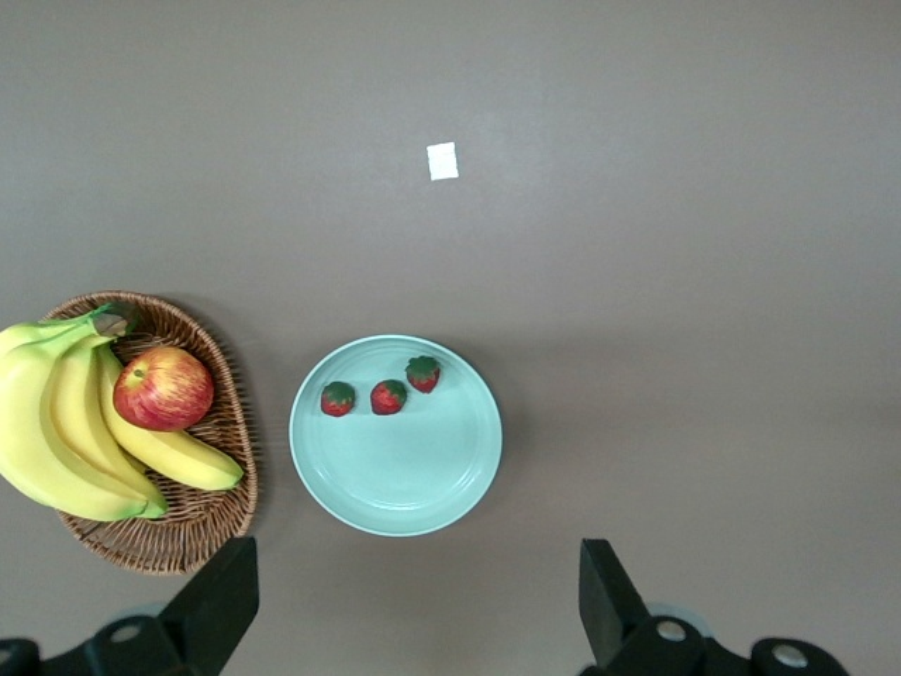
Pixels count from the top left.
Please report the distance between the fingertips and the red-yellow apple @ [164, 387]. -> Roughly 371 millimetres
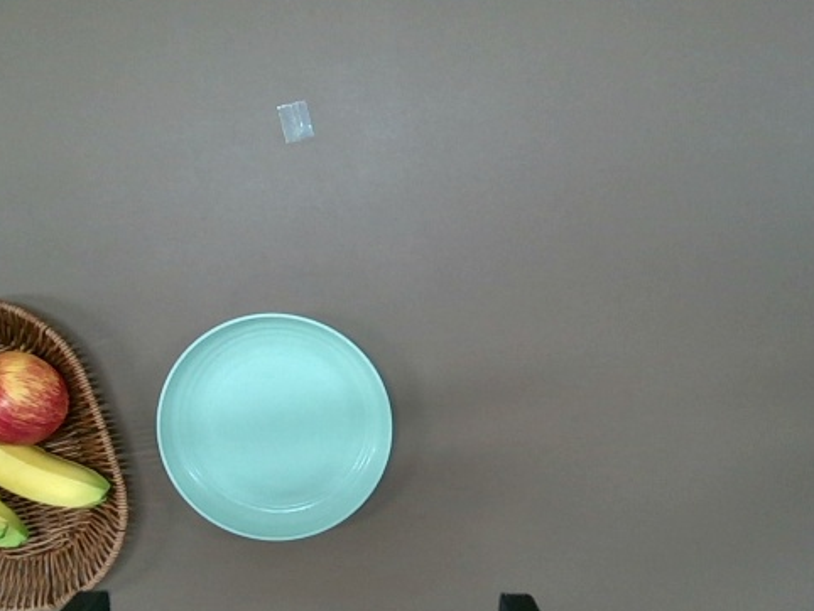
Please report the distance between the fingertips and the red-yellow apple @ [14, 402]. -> Roughly 412 millimetres
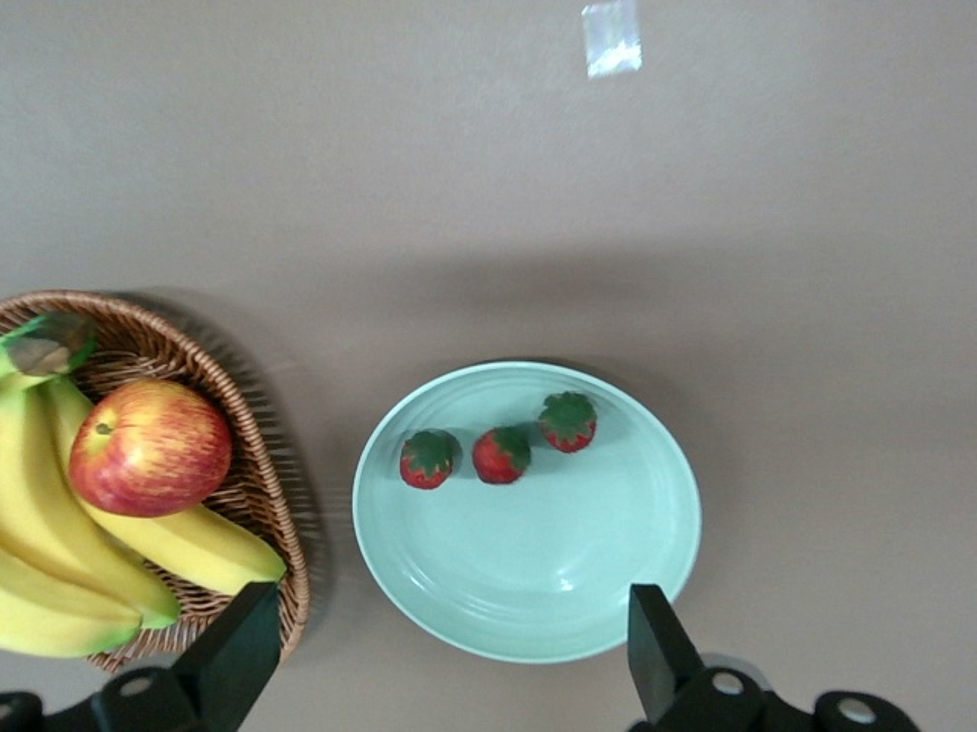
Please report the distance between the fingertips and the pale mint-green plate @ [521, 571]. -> Roughly 220 millimetres
